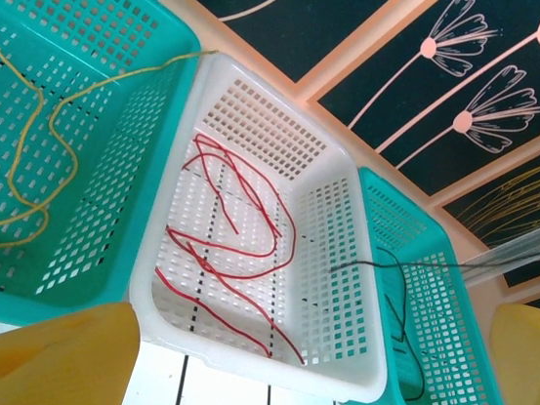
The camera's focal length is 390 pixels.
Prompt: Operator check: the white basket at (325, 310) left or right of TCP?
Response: Right

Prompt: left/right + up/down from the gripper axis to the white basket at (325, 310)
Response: Right: 1.8cm, down: 26.1cm

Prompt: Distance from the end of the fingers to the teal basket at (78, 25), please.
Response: About 44.8cm

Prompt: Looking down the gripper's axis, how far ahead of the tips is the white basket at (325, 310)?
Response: About 26.6cm

